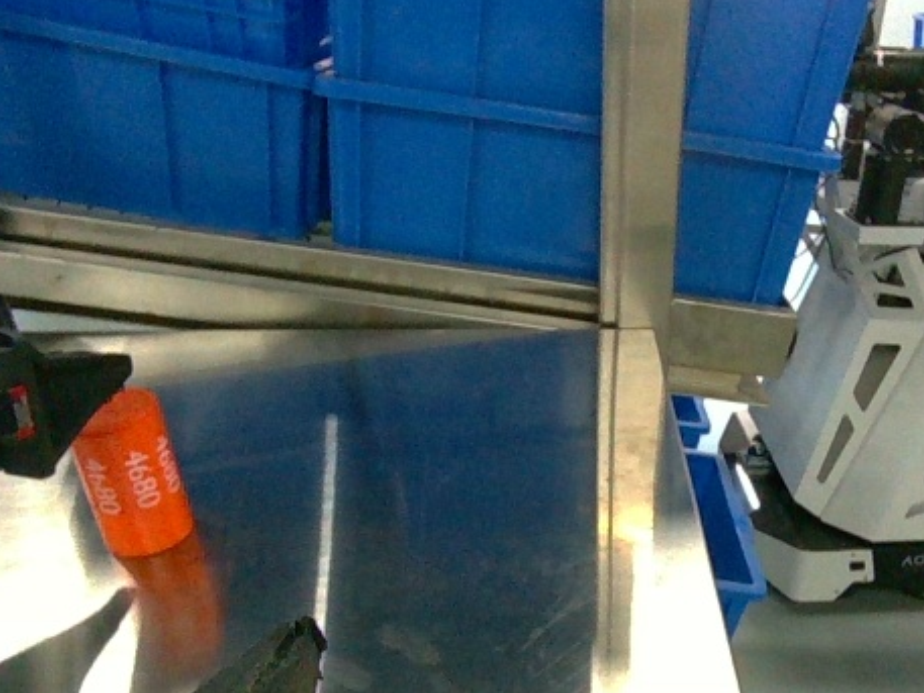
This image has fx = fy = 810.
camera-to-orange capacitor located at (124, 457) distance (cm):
42
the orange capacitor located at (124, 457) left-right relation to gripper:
left
